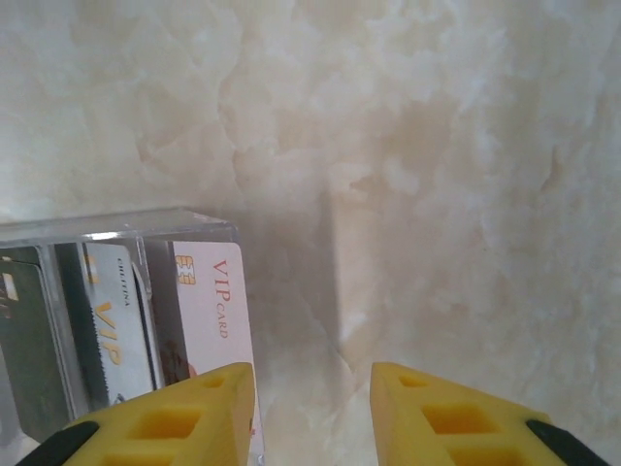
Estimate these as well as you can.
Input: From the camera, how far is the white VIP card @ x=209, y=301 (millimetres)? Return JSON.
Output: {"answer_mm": 144}
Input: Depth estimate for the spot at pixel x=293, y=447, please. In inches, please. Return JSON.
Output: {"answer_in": 8.9}
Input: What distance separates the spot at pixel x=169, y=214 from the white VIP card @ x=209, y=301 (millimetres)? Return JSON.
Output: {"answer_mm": 60}
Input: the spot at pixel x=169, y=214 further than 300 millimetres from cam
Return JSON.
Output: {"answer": false}
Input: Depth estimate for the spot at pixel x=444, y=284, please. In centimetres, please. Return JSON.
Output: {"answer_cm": 23.3}
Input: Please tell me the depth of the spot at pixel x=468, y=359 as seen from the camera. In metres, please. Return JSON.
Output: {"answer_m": 0.247}
